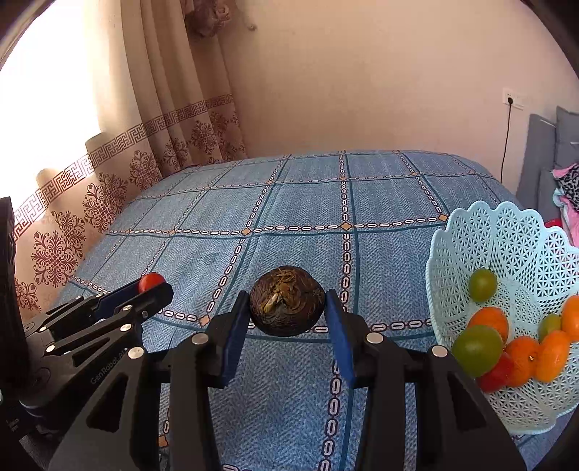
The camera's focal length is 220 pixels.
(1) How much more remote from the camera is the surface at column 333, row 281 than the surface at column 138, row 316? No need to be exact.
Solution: 90 mm
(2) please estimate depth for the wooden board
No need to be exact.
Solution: no wooden board visible
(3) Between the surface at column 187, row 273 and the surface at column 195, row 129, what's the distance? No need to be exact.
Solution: 696 mm
